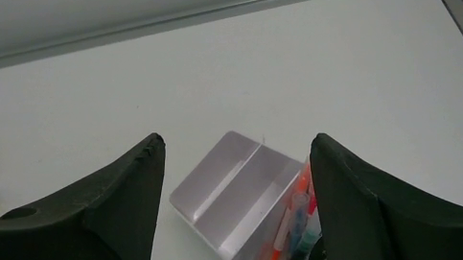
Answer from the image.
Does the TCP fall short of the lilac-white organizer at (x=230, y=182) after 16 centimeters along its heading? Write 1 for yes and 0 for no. 0
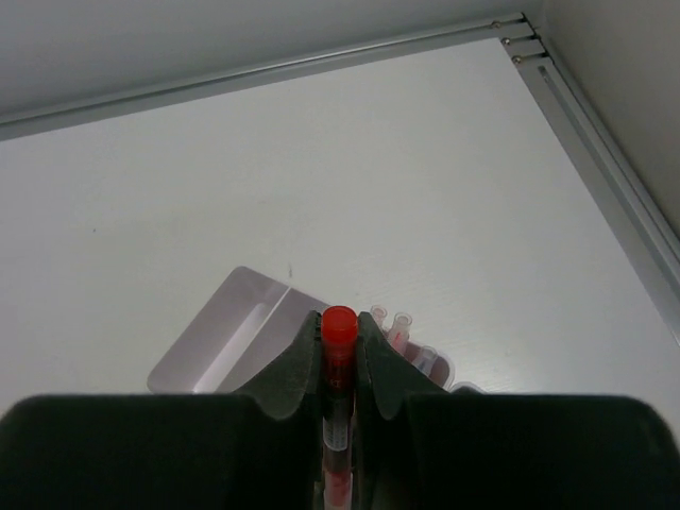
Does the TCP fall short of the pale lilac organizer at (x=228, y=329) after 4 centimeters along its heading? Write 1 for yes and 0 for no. 1
